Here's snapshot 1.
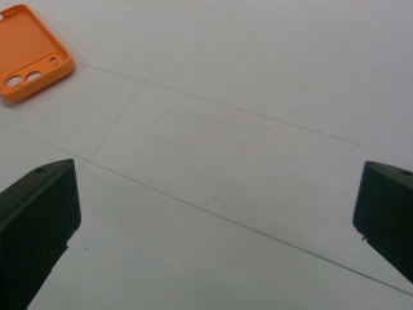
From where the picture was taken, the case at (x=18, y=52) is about 11 in away.
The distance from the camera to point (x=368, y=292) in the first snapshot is 7 in.
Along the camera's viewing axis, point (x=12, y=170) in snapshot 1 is 9 in out.
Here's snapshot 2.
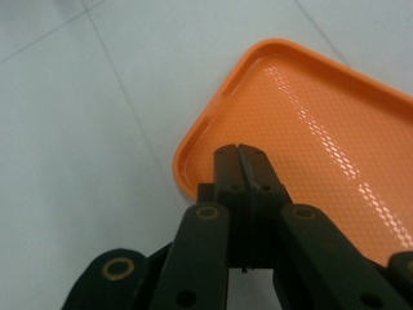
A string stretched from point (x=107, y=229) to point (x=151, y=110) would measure 2 in.
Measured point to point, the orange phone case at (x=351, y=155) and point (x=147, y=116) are 3 in apart.
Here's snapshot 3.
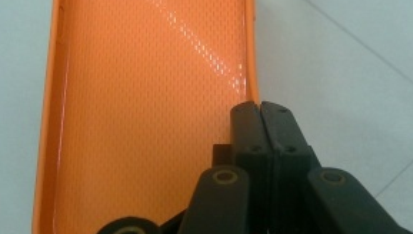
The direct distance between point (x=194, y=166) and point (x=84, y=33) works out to 3 in.
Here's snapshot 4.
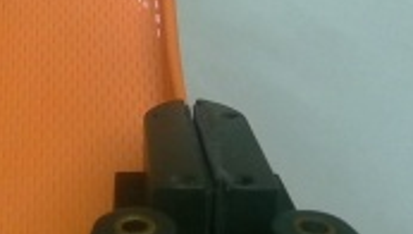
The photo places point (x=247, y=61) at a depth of 10 in.
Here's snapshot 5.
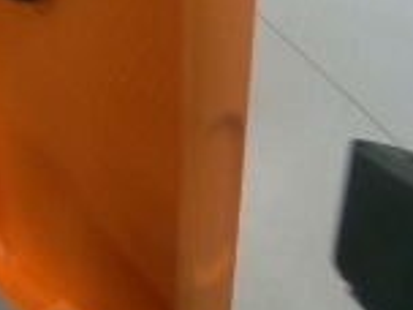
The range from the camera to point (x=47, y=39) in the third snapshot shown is 7 in.
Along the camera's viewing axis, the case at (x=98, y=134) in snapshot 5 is 4 in out.
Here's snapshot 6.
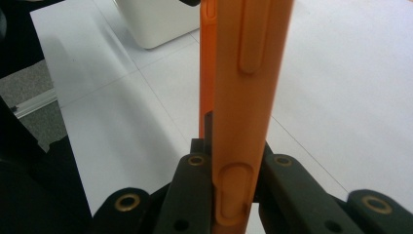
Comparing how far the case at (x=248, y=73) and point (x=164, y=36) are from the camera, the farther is point (x=164, y=36).
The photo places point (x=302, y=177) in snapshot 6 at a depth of 3 in.
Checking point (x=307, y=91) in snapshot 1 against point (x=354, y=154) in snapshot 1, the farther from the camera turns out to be point (x=307, y=91) in snapshot 1.
